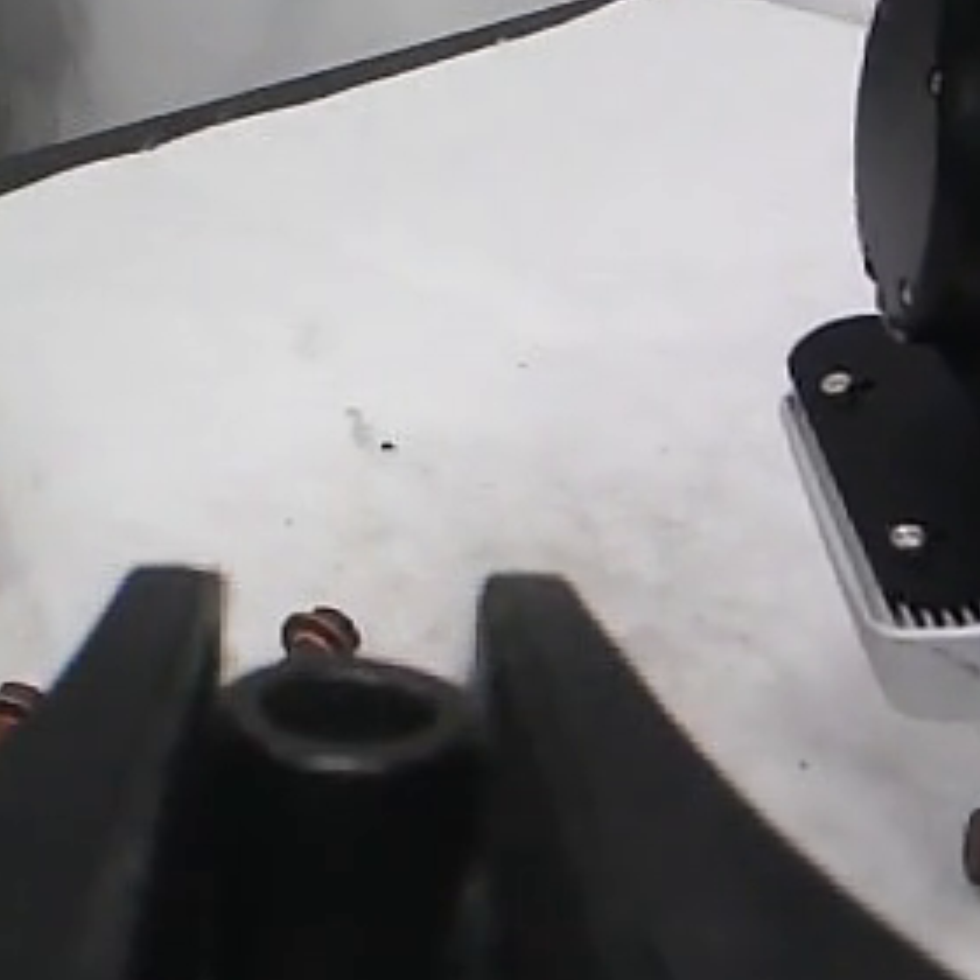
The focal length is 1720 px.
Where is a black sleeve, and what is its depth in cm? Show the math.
Location: (341, 817)
Edges: (210, 902), (466, 905)
Apparent span = √((466 − 210)² + (905 − 902)²) = 256 px
True span ≈ 1.5 cm
Distance from the camera = focal length × true span ÷ apparent span = 1720 × 1.5 ÷ 256 = 10.1 cm
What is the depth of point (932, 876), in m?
0.366
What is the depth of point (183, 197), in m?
0.670
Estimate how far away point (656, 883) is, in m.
0.079
